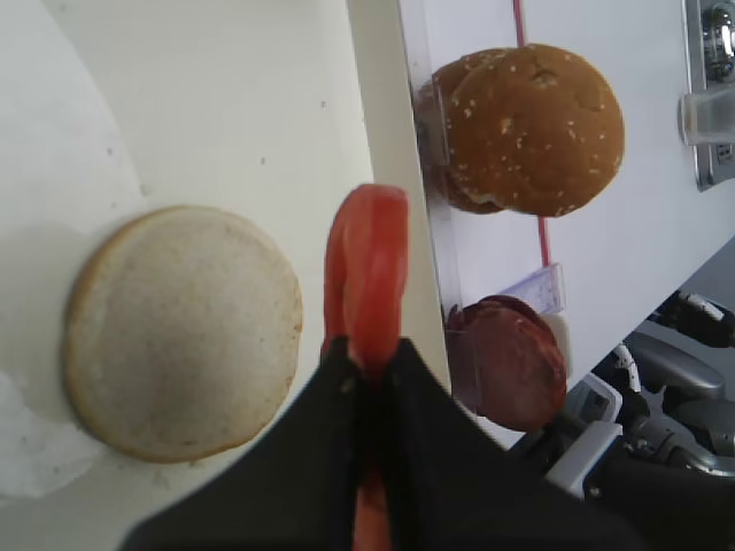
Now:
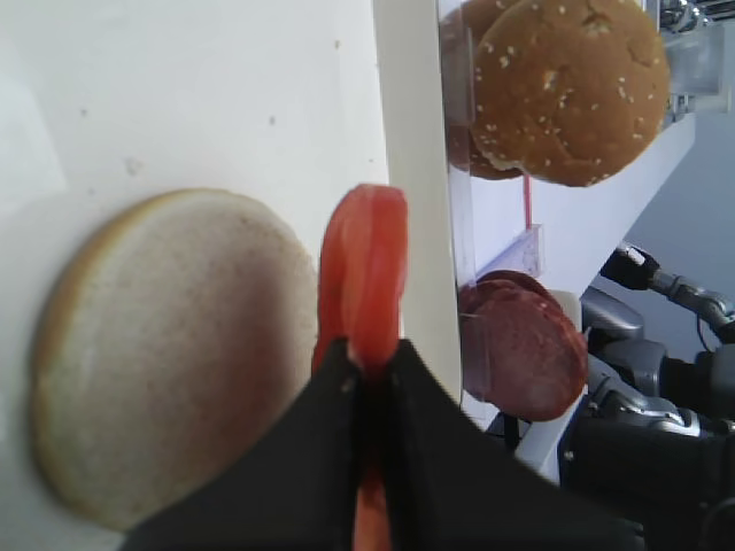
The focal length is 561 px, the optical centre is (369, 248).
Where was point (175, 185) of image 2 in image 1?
[181, 204]
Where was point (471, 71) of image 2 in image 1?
[443, 122]
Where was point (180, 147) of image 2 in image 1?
[186, 177]
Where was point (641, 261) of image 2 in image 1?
[719, 316]
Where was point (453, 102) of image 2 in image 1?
[429, 147]
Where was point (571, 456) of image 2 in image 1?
[597, 492]
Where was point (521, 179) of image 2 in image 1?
[534, 221]
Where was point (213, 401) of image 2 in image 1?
[199, 364]
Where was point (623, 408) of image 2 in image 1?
[689, 465]
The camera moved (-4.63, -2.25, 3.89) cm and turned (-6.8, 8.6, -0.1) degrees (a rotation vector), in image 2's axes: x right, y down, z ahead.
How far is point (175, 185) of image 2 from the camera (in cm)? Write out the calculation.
In image 1: (181, 204)
Lens distortion: small
With the camera's turn undone = (181, 204) rotated by (6.8, -8.6, 0.1) degrees = (77, 130)
Parallax in x = 77 − 175 = -98 px
Pixels from centre = 77 − 369 = -292 px
Depth = (focal length × move right − pixels from centre × move ahead) / parallax = (561 × (-4.63) − (-292) × 3.89) / (-98) = (-2597.43 − (-1135.88)) / (-98) = -1461.55 / (-98) = 14.9 cm
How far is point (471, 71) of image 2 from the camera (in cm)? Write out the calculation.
In image 1: (443, 122)
Lens distortion: small
With the camera's turn undone = (443, 122) rotated by (6.8, -8.6, 0.1) degrees = (360, 51)
Parallax in x = 360 − 471 = -111 px
Pixels from centre = 360 − 369 = -9 px
Depth = (focal length × move right − pixels from centre × move ahead) / parallax = (561 × (-4.63) − (-9) × 3.89) / (-111) = (-2597.43 − (-35.01)) / (-111) = -2562.42 / (-111) = 23.1 cm
